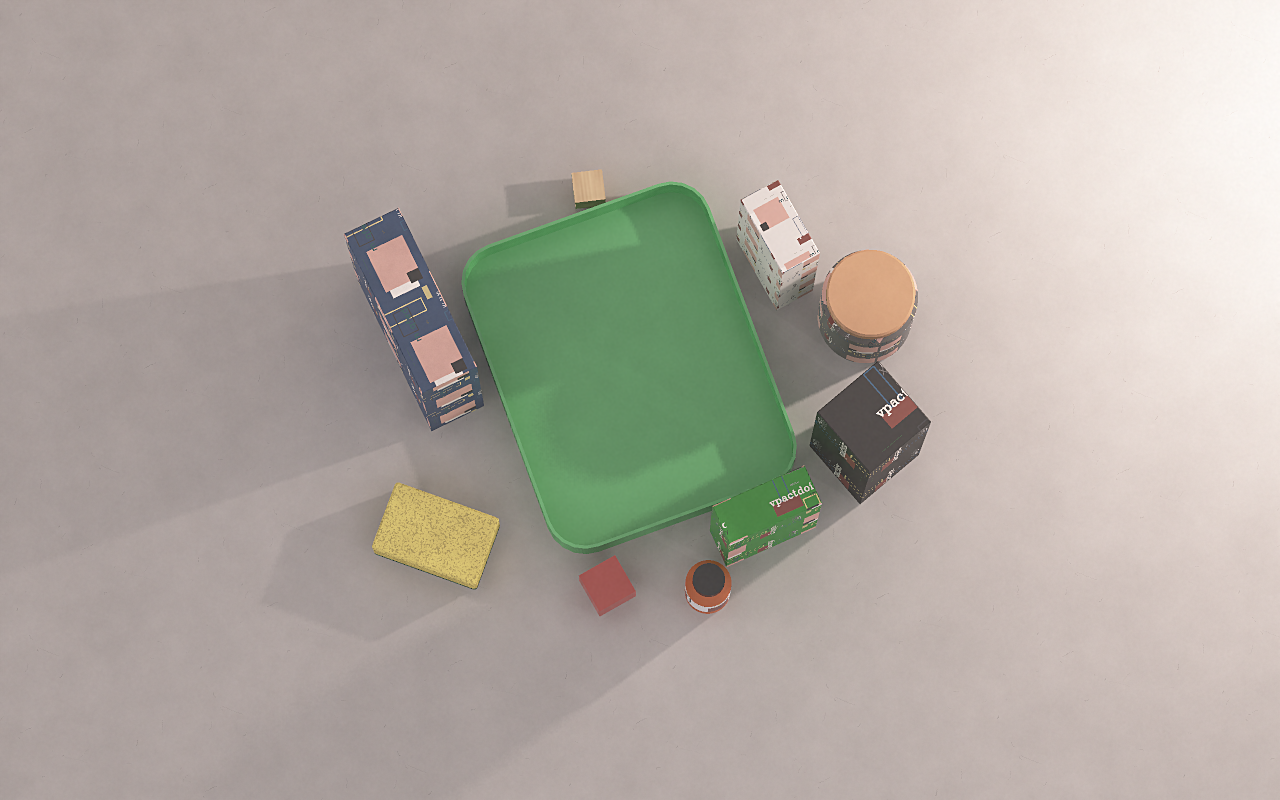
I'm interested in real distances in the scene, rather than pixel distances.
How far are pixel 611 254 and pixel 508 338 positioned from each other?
0.415ft

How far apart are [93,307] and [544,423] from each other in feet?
1.450

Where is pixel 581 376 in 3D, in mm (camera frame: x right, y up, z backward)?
(-55, 22, -4639)

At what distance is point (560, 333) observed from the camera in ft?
15.241

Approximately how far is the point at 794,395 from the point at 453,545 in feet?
1.163

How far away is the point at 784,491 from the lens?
4.459m

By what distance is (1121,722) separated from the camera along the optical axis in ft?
15.055

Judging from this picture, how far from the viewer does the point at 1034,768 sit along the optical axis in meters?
4.582

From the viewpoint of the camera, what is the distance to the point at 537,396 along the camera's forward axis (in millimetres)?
4635

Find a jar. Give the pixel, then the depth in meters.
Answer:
(867, 306), 4.523 meters

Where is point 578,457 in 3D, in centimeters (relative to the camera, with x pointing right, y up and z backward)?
(-5.8, -5.4, -462.6)

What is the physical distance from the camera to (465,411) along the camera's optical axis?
4.616 metres

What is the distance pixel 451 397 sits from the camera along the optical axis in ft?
14.795

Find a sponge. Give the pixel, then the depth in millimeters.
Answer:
(436, 535), 4578 millimeters

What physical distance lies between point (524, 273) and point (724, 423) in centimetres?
23.8

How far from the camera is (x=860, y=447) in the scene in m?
4.429
